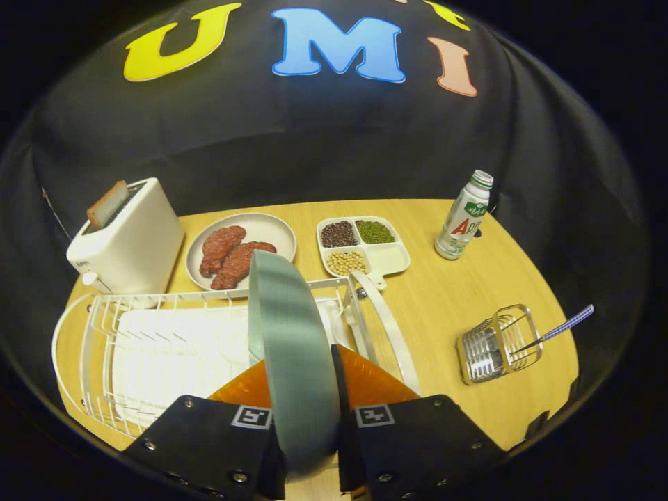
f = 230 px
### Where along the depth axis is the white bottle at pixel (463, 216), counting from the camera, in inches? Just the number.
14.3

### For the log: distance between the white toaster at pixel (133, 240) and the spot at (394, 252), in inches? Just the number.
18.1

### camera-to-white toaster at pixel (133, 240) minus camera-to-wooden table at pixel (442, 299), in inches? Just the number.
-4.6

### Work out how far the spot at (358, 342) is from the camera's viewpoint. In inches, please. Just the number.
11.0

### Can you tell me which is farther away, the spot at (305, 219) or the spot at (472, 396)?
spot at (305, 219)

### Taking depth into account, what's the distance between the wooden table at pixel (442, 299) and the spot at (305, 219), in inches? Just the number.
14.1

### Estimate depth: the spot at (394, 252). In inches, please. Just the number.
17.0

